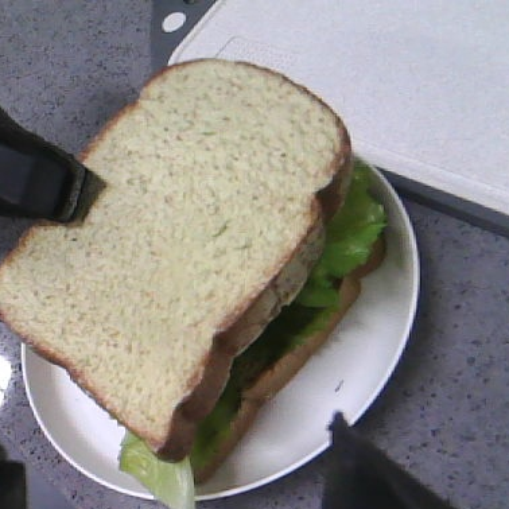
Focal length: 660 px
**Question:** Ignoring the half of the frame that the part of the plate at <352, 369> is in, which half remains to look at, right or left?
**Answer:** Left

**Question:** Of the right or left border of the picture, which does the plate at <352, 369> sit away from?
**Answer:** Left

